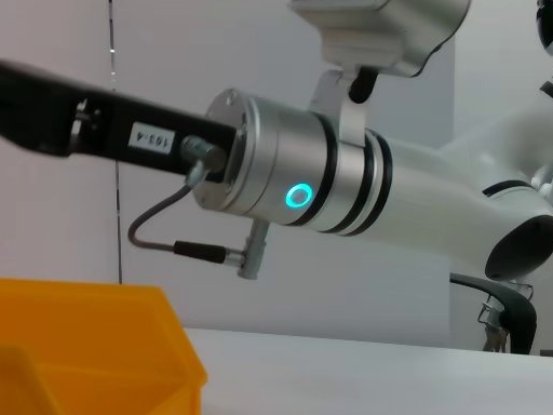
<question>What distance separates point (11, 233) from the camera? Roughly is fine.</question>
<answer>around 74 centimeters</answer>
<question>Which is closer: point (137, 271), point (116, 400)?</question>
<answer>point (116, 400)</answer>
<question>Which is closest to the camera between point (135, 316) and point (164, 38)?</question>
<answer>point (135, 316)</answer>
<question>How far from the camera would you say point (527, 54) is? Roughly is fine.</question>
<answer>around 228 centimeters</answer>
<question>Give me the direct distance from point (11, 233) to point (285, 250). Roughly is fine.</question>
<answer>around 31 centimeters</answer>
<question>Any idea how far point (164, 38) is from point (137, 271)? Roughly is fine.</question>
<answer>around 29 centimeters</answer>
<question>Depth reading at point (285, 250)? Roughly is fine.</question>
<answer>around 77 centimeters</answer>
